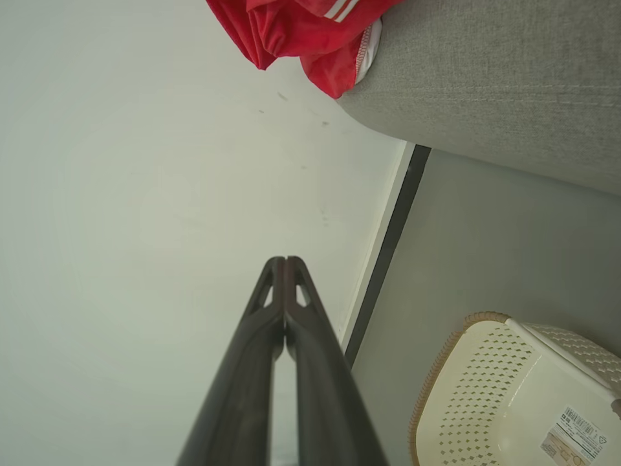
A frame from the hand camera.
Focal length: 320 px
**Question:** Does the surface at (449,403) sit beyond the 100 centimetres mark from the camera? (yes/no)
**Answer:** no

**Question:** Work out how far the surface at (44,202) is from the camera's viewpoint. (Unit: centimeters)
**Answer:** The surface at (44,202) is at a depth of 55.3 centimetres.

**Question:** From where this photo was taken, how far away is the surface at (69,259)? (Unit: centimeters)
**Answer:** Relative to the camera, the surface at (69,259) sits at a depth of 60.4 centimetres.

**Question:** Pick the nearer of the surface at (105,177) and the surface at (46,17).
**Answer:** Between the surface at (105,177) and the surface at (46,17), the one closer to the camera is the surface at (46,17).

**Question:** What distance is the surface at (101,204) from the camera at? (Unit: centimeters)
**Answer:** The z-distance from the camera to the surface at (101,204) is 58.3 centimetres.

